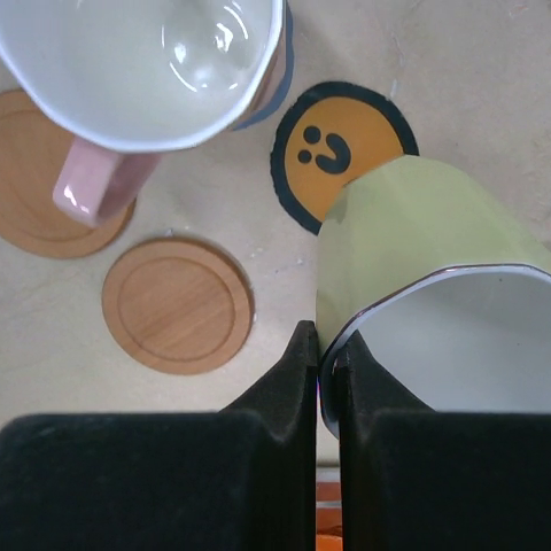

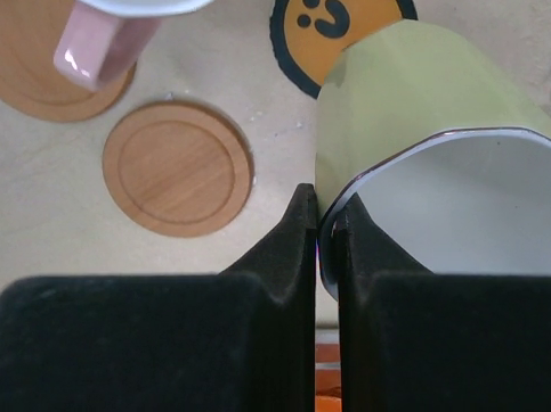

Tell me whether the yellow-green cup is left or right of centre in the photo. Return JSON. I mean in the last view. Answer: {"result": "right"}
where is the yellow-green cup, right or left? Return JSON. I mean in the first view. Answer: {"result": "right"}
